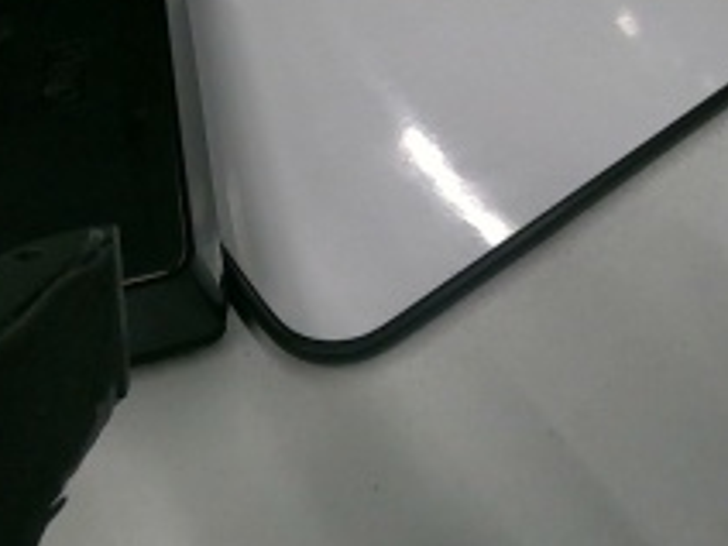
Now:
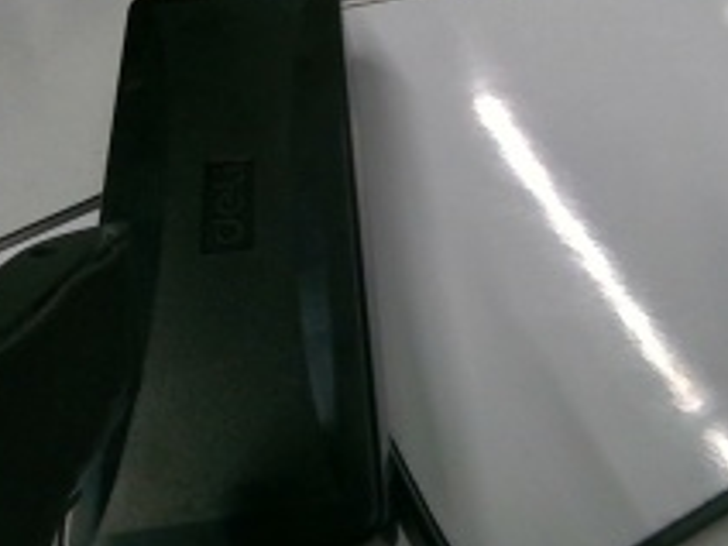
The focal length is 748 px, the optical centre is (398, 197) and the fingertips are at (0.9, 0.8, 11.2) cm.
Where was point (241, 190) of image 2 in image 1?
[75, 68]
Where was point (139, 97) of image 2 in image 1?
out of view
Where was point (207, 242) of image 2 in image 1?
[45, 101]
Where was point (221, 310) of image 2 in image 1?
[57, 145]
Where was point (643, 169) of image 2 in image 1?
[429, 35]
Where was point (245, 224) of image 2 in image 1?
[78, 89]
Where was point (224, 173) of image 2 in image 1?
[61, 56]
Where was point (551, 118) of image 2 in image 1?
[356, 11]
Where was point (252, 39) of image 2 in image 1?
out of view
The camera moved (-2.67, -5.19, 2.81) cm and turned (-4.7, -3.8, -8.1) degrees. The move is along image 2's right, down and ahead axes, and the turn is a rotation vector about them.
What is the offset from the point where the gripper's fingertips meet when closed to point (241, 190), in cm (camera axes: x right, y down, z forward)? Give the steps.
Same point in image 1: (75, 68)
Lens distortion: small
With the camera's turn undone = (75, 68) rotated by (4.7, 3.8, 8.1) degrees = (152, -33)
Parallax in y = -33 - 190 = -223 px
Pixels from centre = -33 - 197 = -230 px
Depth = (focal length * move down - pixels from centre * move ahead) / parallax = (748 * (-5.19) - (-230) * 2.81) / (-223) = (-3882.12 - (-646.3)) / (-223) = -3235.82 / (-223) = 14.5 cm
Right of the camera = (x - centre x) * depth / focal length = (241 - 398) * 14.5 / 748 = -3.0 cm
Down from the camera = (y - centre y) * depth / focal length = (190 - 197) * 14.5 / 748 = -0.1 cm
From the fingertips = (right, down, depth) - fingertips = (-3.0, -0.1, 14.5) - (0.9, 0.8, 11.2) = (-3.9, -0.9, 3.3) cm
If I closed now, would that point be between the fingertips? no
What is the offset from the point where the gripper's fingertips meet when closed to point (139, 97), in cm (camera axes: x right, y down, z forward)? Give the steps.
Same point in image 1: out of view, so can't triangulate
Depth ≈ 15.6 cm
Right of the camera = (x - centre x) * depth / focal length = (139 - 398) * 15.6 / 748 = -5.4 cm
Down from the camera = (y - centre y) * depth / focal length = (97 - 197) * 15.6 / 748 = -2.1 cm
From the fingertips = (right, down, depth) - fingertips = (-5.4, -2.1, 15.6) - (0.9, 0.8, 11.2) = (-6.3, -2.9, 4.4) cm
If I closed now, would that point be between the fingertips? no
